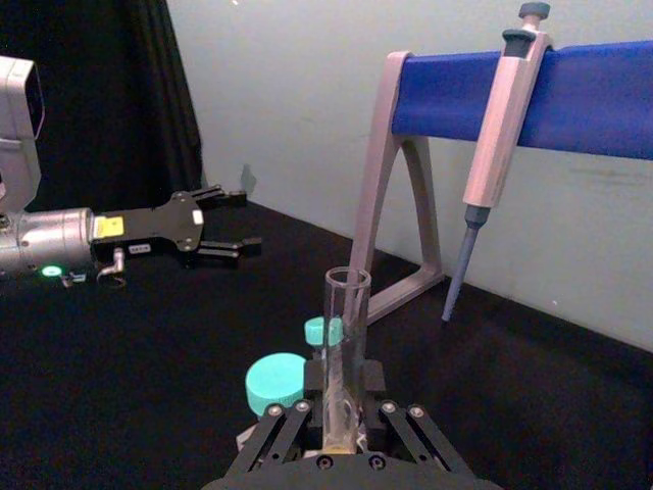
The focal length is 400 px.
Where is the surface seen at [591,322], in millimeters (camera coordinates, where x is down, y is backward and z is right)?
(80, -416, 279)

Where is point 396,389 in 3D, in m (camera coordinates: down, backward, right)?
(0.128, -0.355, 0.064)

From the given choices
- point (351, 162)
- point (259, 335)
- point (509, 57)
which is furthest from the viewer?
point (351, 162)

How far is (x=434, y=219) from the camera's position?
47.3 cm

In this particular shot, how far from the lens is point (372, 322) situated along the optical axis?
1.462 ft

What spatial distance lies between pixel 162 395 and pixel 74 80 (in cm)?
76.3

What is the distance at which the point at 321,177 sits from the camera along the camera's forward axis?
0.68 metres

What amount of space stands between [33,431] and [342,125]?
0.51 m

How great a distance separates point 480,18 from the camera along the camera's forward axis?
0.40m

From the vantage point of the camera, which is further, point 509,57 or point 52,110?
point 52,110

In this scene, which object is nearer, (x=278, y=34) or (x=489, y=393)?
(x=489, y=393)

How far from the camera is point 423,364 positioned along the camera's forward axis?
38.1cm

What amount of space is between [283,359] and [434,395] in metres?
0.19

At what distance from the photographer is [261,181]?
82.5 centimetres

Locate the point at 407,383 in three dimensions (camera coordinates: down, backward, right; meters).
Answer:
(0.124, -0.360, 0.075)

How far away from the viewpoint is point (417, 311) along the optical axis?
461 millimetres

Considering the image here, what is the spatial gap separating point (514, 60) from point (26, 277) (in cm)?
41.8

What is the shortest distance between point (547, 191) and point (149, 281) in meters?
0.51

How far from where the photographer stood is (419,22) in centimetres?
45.5

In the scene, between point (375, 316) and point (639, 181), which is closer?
point (639, 181)

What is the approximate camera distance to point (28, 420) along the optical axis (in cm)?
34.2

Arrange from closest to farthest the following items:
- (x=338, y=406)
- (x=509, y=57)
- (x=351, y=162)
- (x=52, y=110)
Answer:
(x=338, y=406) < (x=509, y=57) < (x=351, y=162) < (x=52, y=110)

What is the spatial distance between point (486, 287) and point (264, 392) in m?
0.38
